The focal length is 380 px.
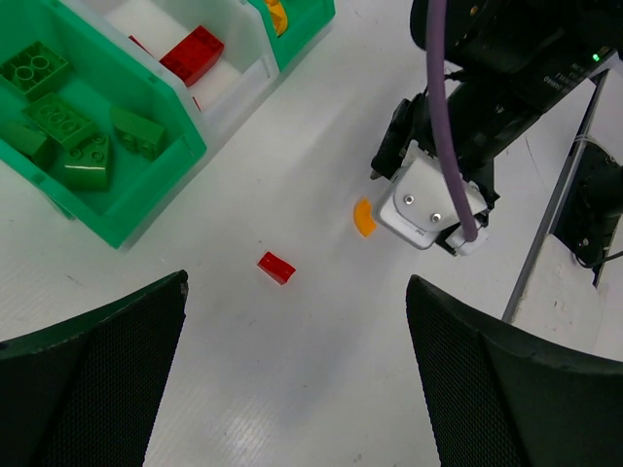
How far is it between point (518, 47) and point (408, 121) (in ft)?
0.379

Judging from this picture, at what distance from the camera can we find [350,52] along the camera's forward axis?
0.479 meters

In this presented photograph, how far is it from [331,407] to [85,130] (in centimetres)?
32.4

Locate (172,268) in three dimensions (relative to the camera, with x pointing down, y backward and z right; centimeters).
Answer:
(2.9, -34.2, -12.3)

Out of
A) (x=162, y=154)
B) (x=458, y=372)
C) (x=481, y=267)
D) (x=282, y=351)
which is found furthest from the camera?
(x=481, y=267)

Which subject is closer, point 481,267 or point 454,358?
point 454,358

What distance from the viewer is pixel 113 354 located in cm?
9.5

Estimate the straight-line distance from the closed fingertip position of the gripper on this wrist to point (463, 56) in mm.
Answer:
150

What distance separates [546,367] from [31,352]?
9.4 centimetres

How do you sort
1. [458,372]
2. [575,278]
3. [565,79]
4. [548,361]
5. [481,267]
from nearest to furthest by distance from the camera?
[548,361] < [458,372] < [565,79] < [481,267] < [575,278]

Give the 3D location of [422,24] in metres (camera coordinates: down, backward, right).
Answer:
(-0.112, -0.200, 0.060)

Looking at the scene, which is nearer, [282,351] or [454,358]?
[454,358]

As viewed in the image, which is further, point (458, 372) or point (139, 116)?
point (139, 116)

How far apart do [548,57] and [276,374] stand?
312 millimetres

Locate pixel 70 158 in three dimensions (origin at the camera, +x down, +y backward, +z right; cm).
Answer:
(-6.5, -31.4, -20.0)

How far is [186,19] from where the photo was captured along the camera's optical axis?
394 mm

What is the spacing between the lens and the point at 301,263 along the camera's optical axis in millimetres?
384

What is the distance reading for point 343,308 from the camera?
386 millimetres

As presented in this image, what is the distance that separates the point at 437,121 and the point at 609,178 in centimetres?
49.7

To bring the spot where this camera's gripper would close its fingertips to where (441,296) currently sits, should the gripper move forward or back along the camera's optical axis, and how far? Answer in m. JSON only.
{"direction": "back", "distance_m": 0.032}

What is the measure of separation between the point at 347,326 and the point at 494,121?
230 mm

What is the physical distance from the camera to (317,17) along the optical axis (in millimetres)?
424

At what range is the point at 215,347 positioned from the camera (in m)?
0.336

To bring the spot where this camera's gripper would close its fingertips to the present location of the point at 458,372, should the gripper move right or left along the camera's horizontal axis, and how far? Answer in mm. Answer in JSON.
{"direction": "right", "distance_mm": 44}

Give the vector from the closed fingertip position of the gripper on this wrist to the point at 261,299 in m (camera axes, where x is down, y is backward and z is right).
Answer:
(0.042, -0.212, -0.040)

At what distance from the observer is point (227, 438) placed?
32.1 cm

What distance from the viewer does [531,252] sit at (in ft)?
1.631
